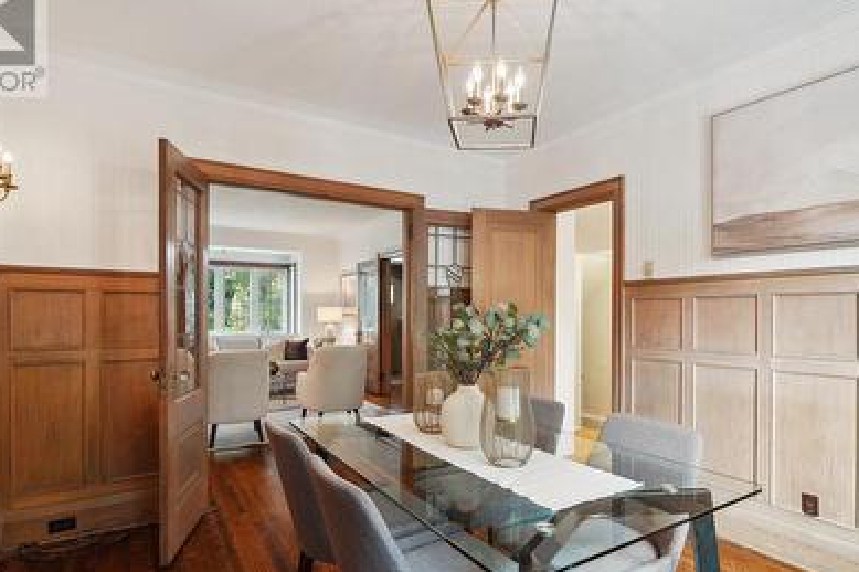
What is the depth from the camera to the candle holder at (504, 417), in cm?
172.5
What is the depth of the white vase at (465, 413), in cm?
193.4
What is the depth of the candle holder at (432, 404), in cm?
222.7
